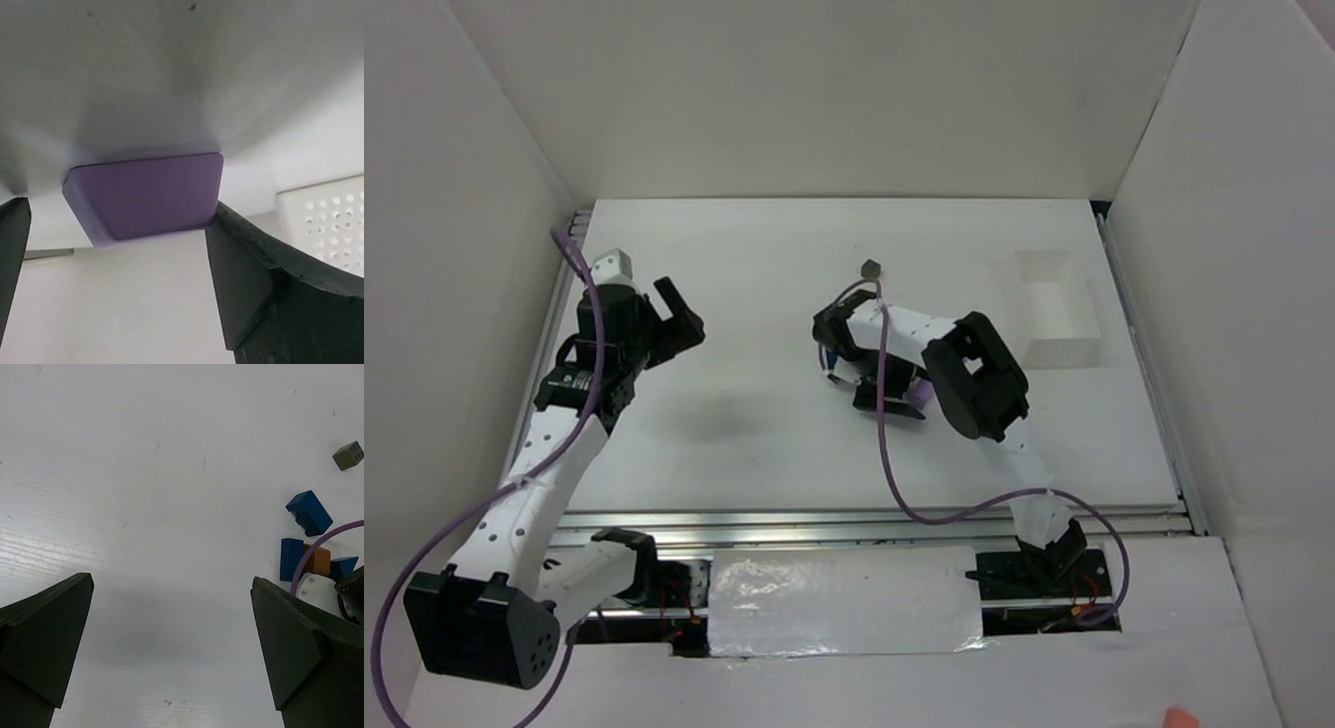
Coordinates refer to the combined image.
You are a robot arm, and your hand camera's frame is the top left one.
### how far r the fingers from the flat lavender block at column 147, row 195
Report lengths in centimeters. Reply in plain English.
The distance separating the flat lavender block at column 147, row 195 from the fingertips is 3.2 cm.

